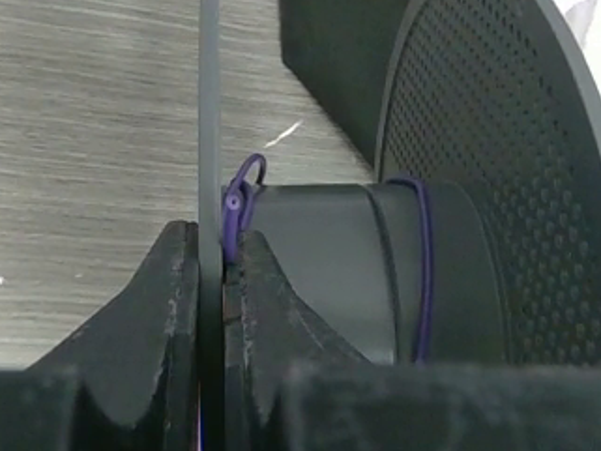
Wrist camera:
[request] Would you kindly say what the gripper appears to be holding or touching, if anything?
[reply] The gripper's fingertips appear to be touching or holding a thin purple cord.
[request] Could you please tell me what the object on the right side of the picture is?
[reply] It looks like a dark grey spool or reel, with a wide, round flange covered in a dotted pattern.
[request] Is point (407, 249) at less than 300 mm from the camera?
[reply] Yep
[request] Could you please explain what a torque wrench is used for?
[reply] A torque wrench is used to tighten a nut or bolt to a specific torque.
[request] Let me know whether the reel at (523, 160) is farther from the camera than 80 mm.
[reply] Yep
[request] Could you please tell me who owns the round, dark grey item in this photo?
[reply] I'm sorry, but I can't tell who owns it from the photo.
